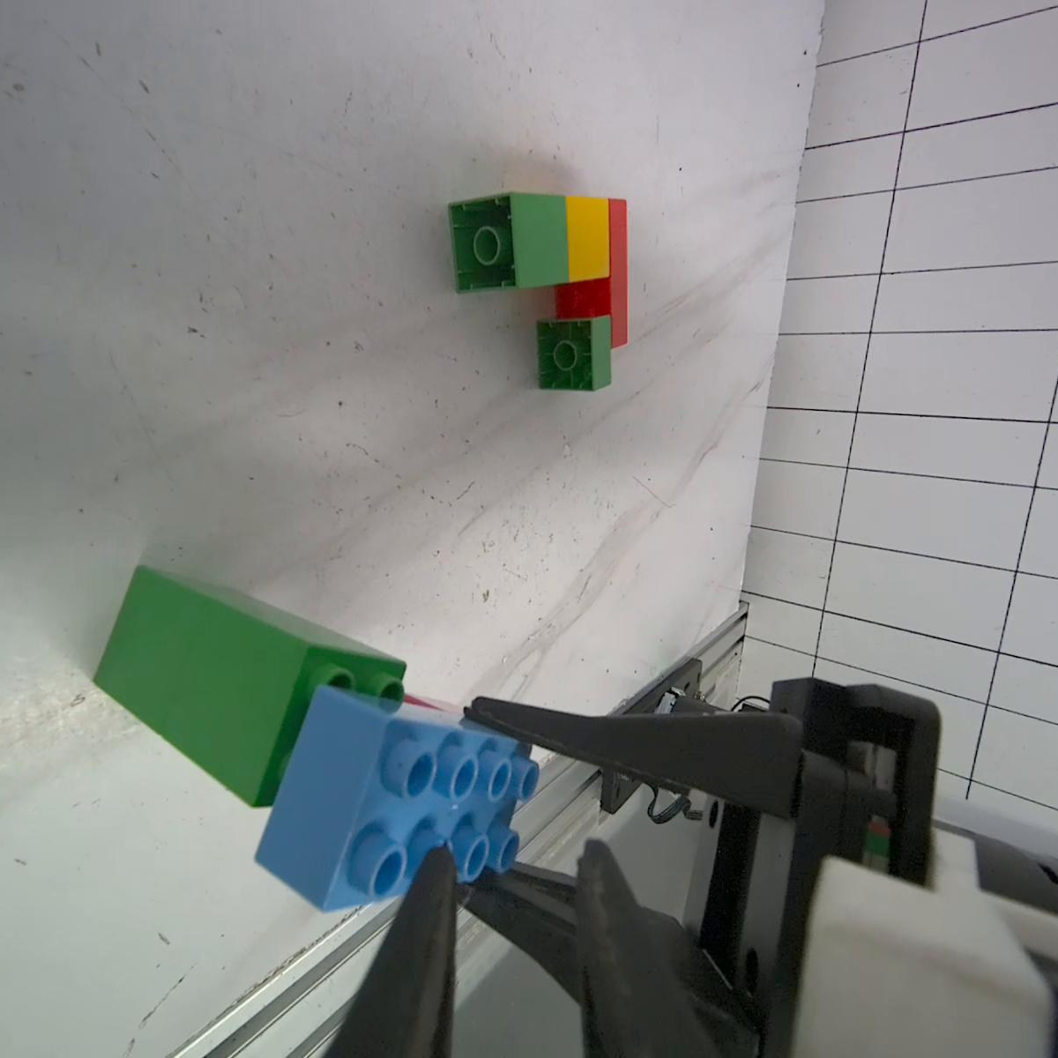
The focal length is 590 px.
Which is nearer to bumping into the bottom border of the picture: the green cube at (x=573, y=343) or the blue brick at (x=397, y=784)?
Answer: the blue brick
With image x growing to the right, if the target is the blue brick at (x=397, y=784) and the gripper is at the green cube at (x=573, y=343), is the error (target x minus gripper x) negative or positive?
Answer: negative
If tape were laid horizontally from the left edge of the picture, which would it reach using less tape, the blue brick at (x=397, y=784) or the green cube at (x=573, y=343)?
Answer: the blue brick
